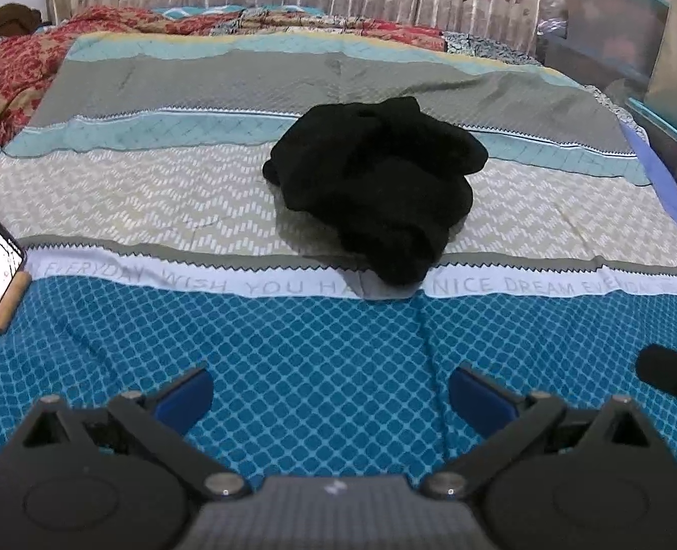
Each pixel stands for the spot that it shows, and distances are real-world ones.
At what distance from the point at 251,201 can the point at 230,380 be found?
0.811 feet

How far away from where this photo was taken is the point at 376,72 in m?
0.691

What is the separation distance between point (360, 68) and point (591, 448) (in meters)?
0.787

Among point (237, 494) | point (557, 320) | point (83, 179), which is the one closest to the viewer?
point (237, 494)

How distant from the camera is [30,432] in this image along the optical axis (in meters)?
0.063

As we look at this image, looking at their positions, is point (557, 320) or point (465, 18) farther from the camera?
point (465, 18)

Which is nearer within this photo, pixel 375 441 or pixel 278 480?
pixel 278 480

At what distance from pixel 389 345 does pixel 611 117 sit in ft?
2.770

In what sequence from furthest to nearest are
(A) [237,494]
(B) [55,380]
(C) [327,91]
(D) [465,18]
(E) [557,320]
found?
(D) [465,18]
(C) [327,91]
(E) [557,320]
(B) [55,380]
(A) [237,494]

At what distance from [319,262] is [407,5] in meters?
1.285

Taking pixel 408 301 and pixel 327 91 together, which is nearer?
pixel 408 301

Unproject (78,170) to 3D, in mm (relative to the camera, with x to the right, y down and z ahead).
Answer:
(-430, -177, 498)

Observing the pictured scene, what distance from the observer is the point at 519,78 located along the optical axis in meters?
0.707

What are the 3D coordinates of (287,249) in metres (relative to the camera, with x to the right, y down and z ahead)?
(-0.053, -0.027, 0.388)

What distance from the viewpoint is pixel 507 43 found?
121.6 cm

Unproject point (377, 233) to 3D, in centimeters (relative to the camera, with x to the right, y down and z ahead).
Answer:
(3.3, -3.5, 31.8)

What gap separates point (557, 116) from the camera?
0.666 m

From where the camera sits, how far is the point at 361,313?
1.076ft

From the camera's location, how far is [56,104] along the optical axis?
1.912 feet

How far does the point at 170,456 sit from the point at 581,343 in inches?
14.06

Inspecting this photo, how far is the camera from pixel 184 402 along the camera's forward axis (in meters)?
0.111

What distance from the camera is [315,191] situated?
35.1 centimetres

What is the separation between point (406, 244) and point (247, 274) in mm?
155
